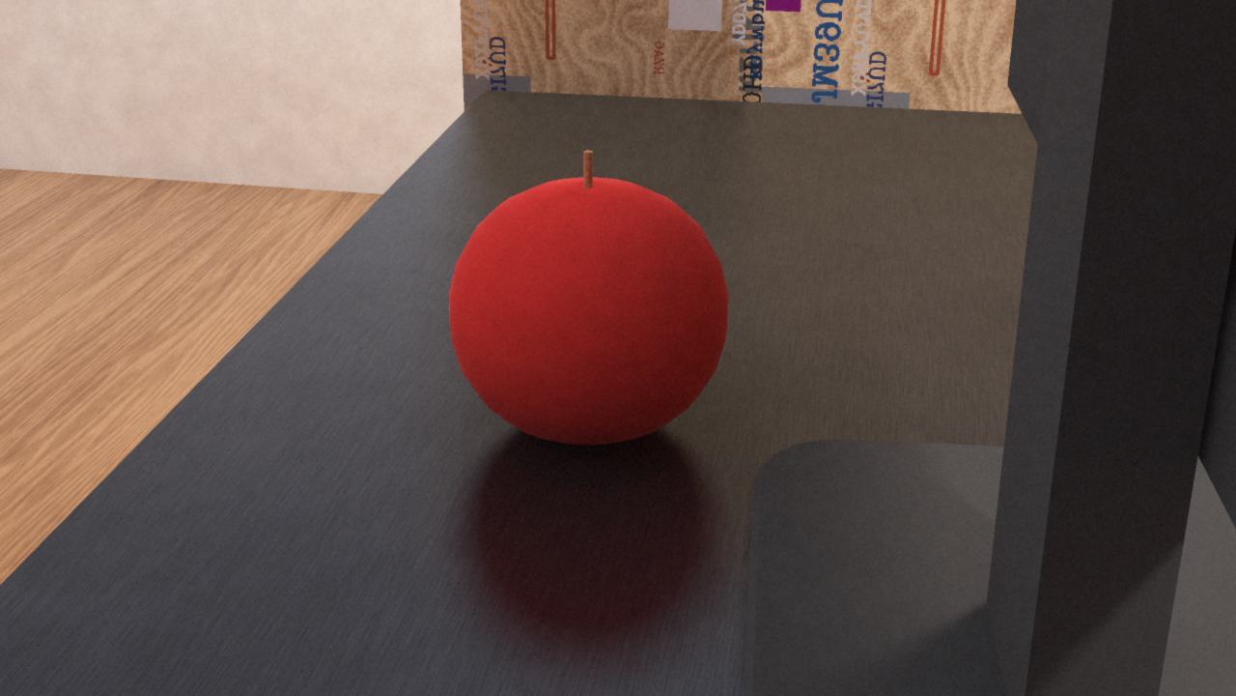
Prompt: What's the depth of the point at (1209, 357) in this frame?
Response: 27.6 centimetres.

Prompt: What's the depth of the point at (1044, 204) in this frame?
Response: 31.0 centimetres.

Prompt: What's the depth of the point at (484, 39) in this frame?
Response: 83.0 centimetres.

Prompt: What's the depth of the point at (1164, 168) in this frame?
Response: 26.4 centimetres.

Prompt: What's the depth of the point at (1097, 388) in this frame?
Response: 28.1 centimetres.

